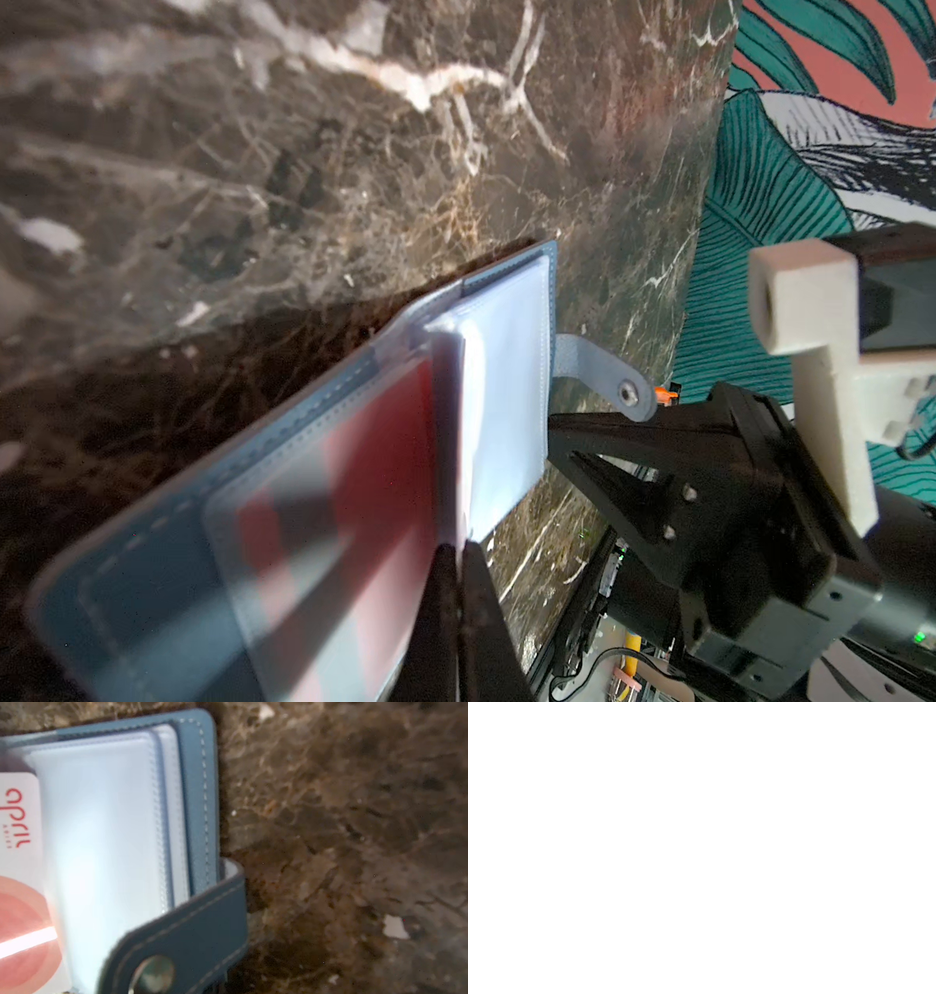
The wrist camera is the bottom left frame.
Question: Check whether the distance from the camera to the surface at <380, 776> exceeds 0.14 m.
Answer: No

